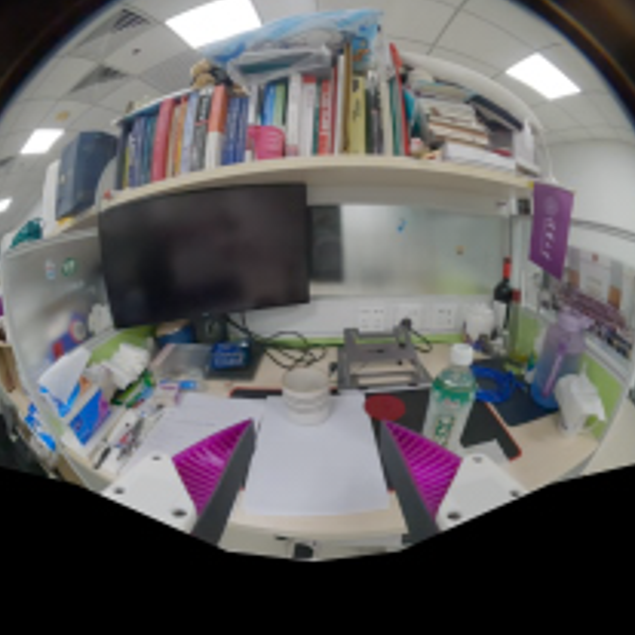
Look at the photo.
<question>Need depth of pixel (369, 161) from the camera.
[A] 0.11 m
[B] 0.43 m
[C] 0.84 m
[D] 0.22 m</question>
<answer>B</answer>
<question>Need depth of pixel (323, 121) from the camera.
[A] 0.46 m
[B] 0.22 m</question>
<answer>A</answer>
<question>Need depth of pixel (203, 118) from the camera.
[A] 0.22 m
[B] 0.10 m
[C] 0.46 m
[D] 0.05 m</question>
<answer>C</answer>
<question>Need depth of pixel (338, 498) from the camera.
[A] 0.06 m
[B] 0.32 m
[C] 0.10 m
[D] 0.18 m</question>
<answer>B</answer>
